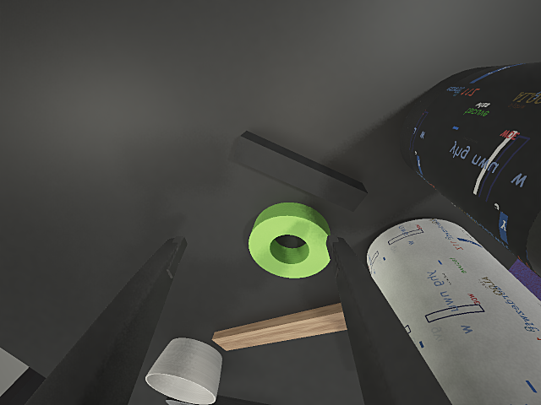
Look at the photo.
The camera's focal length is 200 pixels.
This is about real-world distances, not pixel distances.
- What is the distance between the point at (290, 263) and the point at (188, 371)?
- 0.25 m
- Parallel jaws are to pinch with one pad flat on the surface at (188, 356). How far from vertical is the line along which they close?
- 80°
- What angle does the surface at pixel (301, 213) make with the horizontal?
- 89°
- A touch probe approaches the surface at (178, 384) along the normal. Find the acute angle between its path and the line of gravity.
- 82°
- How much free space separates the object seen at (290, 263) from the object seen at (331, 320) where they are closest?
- 0.07 m
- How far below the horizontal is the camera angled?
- 58°
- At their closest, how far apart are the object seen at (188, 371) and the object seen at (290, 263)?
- 0.23 m
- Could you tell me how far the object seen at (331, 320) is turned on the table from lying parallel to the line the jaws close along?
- 34°
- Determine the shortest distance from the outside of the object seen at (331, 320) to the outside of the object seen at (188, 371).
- 0.03 m
